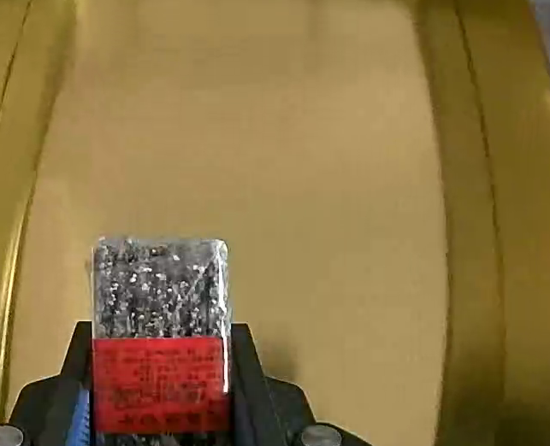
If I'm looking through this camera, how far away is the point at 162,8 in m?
0.187

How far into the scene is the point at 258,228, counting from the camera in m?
0.164

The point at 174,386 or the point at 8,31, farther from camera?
point at 8,31

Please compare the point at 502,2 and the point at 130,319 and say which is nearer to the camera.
point at 130,319

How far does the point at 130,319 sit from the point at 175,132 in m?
0.090

